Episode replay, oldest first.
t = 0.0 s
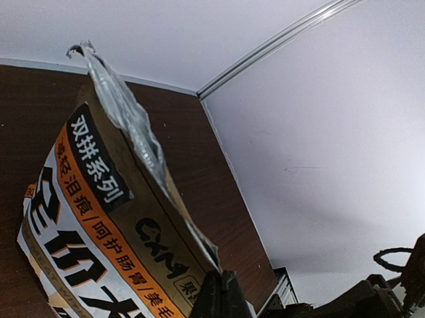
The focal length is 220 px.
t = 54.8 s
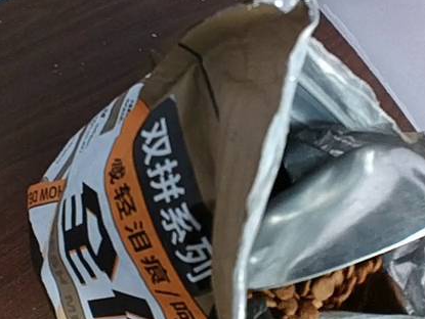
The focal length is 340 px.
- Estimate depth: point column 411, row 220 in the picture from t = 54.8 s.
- ~3.5 inches.
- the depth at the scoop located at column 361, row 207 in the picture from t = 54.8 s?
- ~3.7 inches.
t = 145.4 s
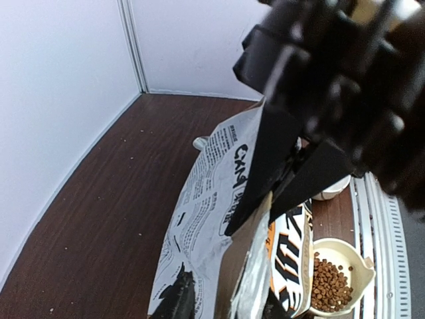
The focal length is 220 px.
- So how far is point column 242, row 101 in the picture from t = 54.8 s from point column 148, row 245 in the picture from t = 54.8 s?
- ~2.3 inches.
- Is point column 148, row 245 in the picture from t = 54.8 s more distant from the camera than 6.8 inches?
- No.
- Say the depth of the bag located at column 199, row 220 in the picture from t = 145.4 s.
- ~7.6 inches.
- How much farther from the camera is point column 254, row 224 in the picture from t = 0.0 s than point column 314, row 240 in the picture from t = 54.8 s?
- 23.8 inches.
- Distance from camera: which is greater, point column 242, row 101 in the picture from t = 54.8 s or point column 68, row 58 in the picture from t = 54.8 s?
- Point column 68, row 58 in the picture from t = 54.8 s.
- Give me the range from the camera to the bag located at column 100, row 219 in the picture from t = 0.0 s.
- ~4.2 inches.
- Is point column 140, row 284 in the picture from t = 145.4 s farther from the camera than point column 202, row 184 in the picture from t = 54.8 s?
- Yes.
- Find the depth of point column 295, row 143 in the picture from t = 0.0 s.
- ~25.9 inches.
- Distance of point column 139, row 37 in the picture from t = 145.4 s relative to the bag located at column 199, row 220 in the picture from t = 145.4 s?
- ~30.5 inches.
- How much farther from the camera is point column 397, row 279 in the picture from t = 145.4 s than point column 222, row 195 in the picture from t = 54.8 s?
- 8.6 inches.
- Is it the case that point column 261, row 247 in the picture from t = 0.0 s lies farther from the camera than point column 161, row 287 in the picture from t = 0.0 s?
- Yes.
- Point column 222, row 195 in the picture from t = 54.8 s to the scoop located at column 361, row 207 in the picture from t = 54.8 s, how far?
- ~1.9 inches.
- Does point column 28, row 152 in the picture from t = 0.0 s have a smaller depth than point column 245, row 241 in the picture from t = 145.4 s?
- No.
